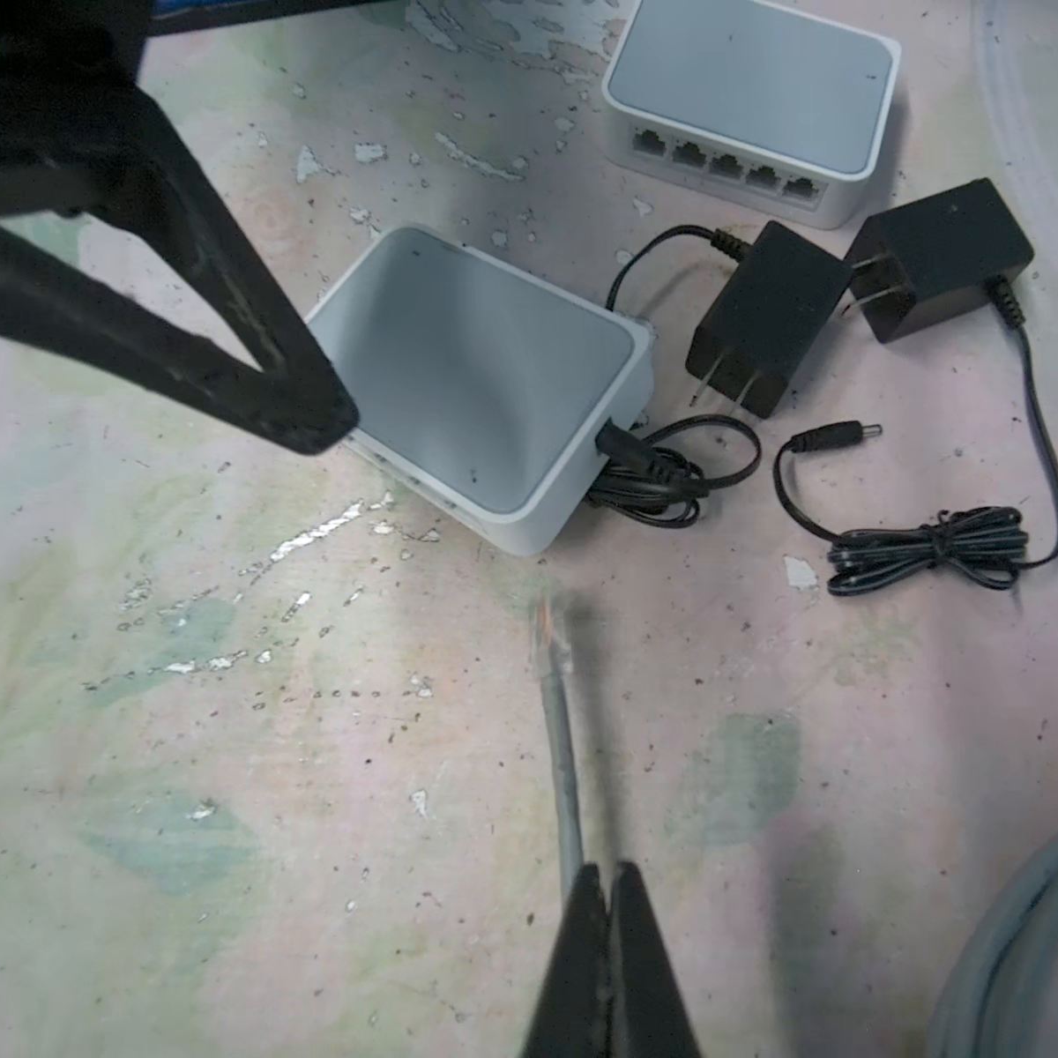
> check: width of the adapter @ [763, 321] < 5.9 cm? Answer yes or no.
yes
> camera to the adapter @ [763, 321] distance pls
approx. 0.194 m
